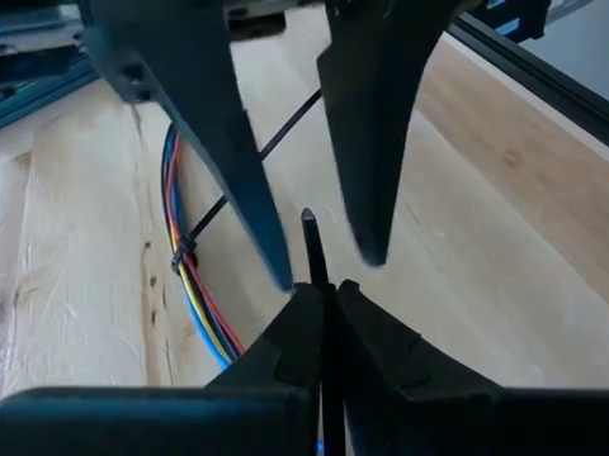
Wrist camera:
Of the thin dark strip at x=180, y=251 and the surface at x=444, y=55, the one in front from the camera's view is the thin dark strip at x=180, y=251.
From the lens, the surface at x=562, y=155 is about 7.7in away.
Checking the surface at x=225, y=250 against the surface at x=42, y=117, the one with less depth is the surface at x=225, y=250.
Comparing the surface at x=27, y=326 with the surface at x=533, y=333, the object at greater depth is the surface at x=27, y=326.
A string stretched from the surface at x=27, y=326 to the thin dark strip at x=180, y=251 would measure 3.9in.
